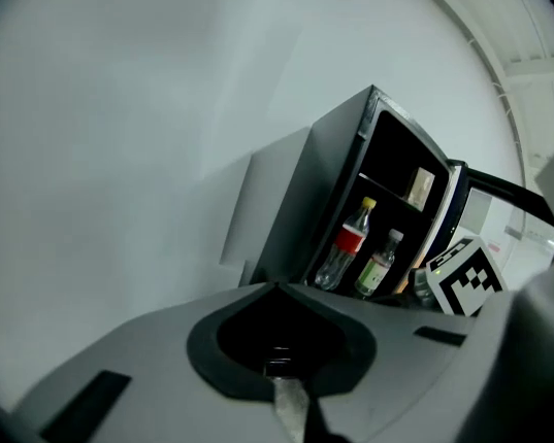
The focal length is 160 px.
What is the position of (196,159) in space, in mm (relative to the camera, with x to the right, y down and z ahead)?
(-246, -188, 420)

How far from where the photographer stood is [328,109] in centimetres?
51.1

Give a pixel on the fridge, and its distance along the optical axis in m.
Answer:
(296, 203), 0.452 m

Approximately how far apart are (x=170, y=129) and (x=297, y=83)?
1.633ft

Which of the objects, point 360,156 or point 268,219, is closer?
point 360,156

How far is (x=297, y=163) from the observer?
57.6 centimetres

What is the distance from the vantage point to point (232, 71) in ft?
1.193

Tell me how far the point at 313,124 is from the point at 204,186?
46.7 cm

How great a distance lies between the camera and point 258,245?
69.3 centimetres

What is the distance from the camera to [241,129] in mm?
464

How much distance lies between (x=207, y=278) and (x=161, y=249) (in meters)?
0.317

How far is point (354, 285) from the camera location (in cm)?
44.4

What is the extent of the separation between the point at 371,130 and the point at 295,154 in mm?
359

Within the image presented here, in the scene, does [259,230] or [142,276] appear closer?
[142,276]

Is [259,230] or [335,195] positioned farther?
[259,230]

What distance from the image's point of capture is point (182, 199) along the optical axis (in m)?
0.425

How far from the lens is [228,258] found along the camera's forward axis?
0.688 metres

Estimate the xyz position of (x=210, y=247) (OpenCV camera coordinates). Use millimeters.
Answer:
(-265, 109, 598)
